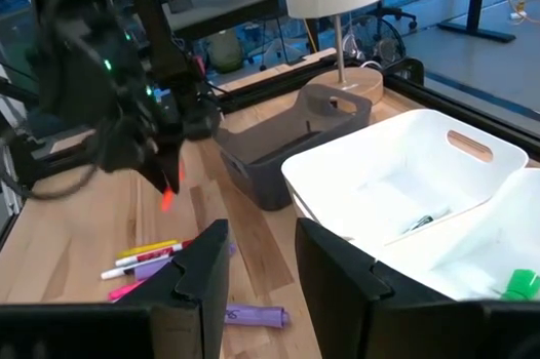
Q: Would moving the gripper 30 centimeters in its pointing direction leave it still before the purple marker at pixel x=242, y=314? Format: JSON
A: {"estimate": false}
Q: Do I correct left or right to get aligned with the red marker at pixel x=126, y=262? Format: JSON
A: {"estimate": "left"}
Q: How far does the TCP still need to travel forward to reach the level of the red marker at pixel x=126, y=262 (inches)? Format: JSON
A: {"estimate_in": 10.0}
